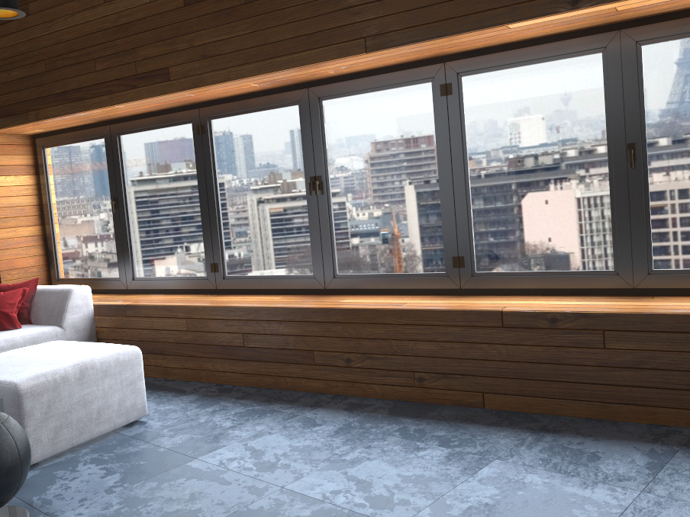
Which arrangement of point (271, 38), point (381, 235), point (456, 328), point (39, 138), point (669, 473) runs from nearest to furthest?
1. point (669, 473)
2. point (456, 328)
3. point (271, 38)
4. point (381, 235)
5. point (39, 138)

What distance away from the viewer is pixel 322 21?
3.82 metres

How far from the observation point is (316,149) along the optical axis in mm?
4473

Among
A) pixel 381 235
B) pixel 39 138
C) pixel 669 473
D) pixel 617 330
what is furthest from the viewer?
pixel 39 138

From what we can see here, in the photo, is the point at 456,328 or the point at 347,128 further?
the point at 347,128

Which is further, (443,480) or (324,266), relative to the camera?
(324,266)

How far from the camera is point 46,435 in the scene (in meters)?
3.30

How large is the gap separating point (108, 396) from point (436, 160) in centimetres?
231

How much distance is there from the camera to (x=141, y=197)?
5355mm

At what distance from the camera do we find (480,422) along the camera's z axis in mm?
3416

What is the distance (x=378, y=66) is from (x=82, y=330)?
2.85m

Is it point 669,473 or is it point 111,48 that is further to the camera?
point 111,48

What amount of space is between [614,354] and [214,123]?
3125mm

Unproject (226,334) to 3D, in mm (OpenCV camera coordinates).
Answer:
(-784, 501, 4463)

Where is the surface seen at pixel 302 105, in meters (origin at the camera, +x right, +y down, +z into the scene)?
(-0.28, -1.02, 4.48)

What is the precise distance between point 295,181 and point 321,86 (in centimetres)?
66

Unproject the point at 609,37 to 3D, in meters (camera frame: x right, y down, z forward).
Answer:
(1.37, -1.14, 3.51)

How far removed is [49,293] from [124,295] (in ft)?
2.05

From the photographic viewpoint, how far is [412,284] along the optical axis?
425 centimetres

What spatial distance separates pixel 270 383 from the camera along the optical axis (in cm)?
433

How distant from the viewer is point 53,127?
557 cm

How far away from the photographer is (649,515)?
7.81ft

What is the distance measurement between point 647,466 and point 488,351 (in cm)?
99
